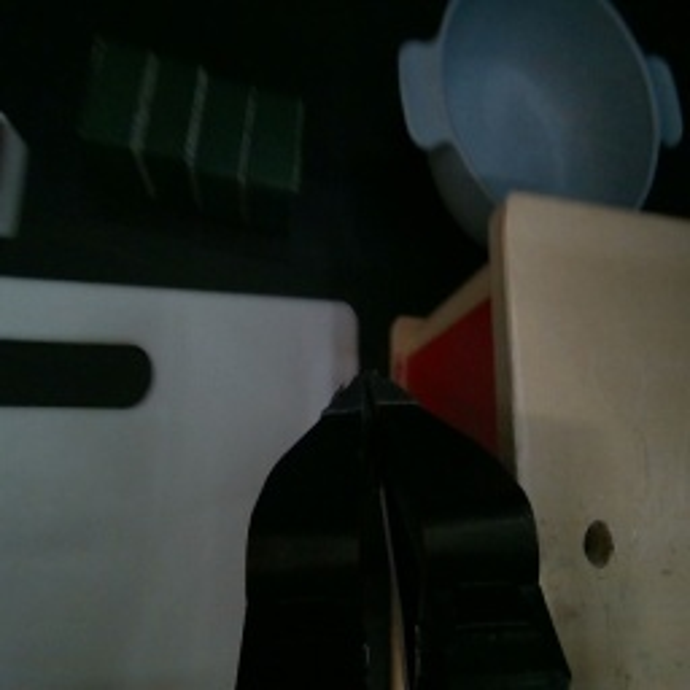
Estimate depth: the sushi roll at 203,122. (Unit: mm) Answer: About 192mm
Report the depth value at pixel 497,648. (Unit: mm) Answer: About 65mm
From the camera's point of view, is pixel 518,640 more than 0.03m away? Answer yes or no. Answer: Yes
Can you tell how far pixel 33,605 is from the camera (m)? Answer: About 0.179m
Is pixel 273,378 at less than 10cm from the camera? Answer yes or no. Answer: No
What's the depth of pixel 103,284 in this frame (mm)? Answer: About 206mm
